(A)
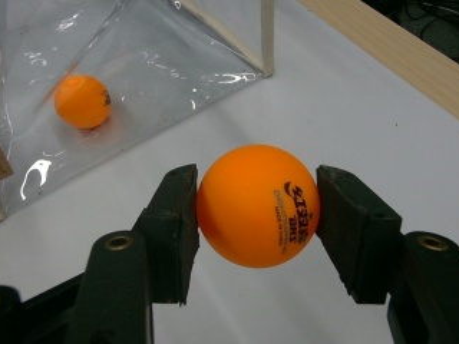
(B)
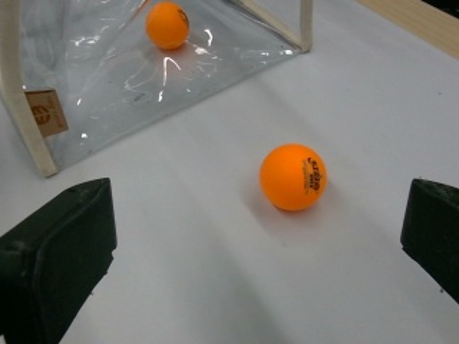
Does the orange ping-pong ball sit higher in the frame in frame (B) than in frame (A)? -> no
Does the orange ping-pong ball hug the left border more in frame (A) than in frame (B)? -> yes
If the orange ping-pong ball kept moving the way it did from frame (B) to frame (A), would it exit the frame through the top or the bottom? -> the top
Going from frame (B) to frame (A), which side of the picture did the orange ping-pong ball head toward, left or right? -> left
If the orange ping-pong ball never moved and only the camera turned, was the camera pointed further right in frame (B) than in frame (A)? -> no
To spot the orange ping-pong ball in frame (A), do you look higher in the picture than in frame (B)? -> yes
